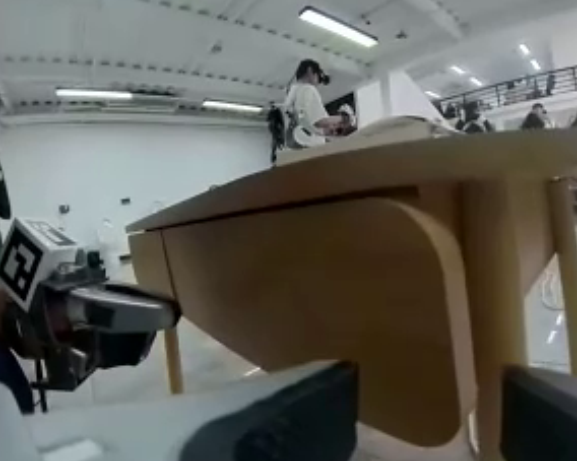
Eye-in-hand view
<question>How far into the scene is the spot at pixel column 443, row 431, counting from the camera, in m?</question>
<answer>0.108 meters.</answer>
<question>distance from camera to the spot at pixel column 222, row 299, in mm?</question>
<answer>279 millimeters.</answer>
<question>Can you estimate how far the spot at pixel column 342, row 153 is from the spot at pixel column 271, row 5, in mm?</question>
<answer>4244 millimeters.</answer>
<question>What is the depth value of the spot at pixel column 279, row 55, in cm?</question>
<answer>471.3 centimeters.</answer>
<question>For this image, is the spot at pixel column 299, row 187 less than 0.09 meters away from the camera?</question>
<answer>No.</answer>
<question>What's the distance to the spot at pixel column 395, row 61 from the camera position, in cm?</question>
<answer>450.0 centimeters.</answer>
